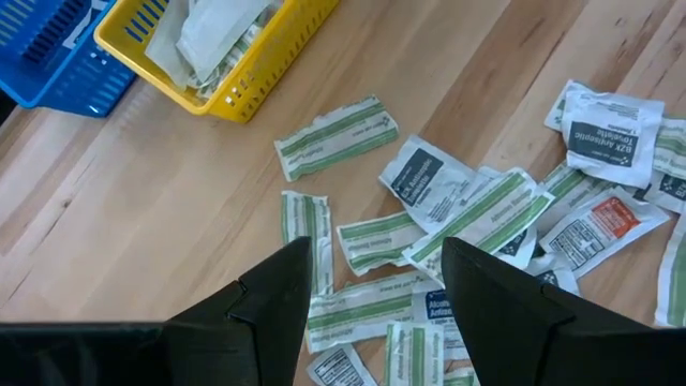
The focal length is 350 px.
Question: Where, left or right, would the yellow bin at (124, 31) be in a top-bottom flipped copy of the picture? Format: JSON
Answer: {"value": "left"}

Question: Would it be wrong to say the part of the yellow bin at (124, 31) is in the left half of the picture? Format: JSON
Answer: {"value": "no"}

